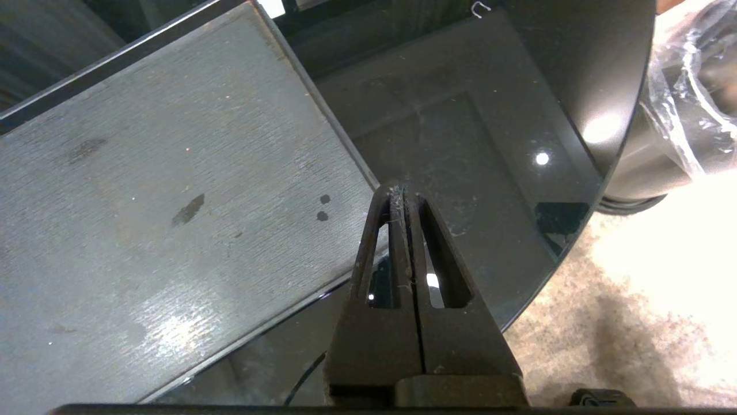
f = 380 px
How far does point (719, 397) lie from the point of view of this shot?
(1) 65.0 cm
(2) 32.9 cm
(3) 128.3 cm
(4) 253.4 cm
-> 1
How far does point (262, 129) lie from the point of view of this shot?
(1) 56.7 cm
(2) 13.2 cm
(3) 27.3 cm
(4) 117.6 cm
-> 3
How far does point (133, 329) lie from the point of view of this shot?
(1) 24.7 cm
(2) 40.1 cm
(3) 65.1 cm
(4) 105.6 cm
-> 1
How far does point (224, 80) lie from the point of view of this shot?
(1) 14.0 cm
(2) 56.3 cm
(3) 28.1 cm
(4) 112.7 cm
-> 3
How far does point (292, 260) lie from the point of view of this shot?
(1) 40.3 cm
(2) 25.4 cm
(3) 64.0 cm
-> 2
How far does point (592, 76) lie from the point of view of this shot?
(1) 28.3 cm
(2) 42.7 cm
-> 1
